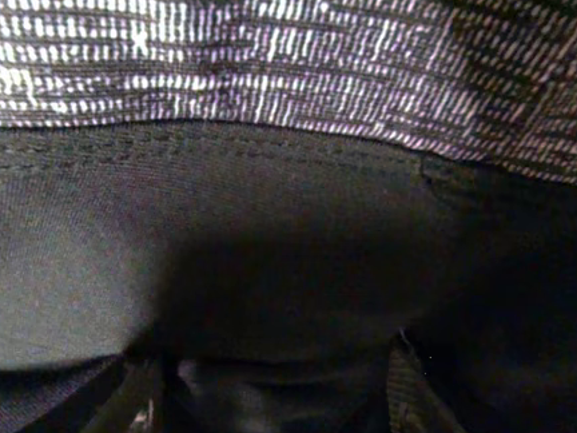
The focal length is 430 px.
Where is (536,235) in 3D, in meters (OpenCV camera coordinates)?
(0.048, 0.004, 0.084)

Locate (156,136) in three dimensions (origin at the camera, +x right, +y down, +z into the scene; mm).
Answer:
(-23, -14, 75)

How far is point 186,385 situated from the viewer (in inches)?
3.94

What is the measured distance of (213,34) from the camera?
2.42 inches

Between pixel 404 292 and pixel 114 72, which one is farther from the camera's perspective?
pixel 404 292

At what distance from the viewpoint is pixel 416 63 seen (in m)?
0.07

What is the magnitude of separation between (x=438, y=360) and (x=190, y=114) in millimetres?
75

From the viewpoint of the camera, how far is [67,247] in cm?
8.2

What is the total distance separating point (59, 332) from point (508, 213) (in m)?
0.10

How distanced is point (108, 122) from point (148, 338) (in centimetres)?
4.7

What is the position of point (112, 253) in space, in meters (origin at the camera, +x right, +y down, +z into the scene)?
(-0.034, 0.007, 0.082)

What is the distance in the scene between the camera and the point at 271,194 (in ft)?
0.26

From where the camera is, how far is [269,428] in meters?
0.10

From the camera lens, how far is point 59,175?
0.07 meters

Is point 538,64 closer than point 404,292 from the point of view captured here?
Yes

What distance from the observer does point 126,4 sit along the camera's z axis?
58 millimetres

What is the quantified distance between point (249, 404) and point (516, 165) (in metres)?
0.08

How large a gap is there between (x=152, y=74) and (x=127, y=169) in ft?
0.06

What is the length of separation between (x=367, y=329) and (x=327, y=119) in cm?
4.7

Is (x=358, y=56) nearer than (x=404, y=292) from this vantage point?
Yes

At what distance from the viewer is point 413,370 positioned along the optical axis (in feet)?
0.27
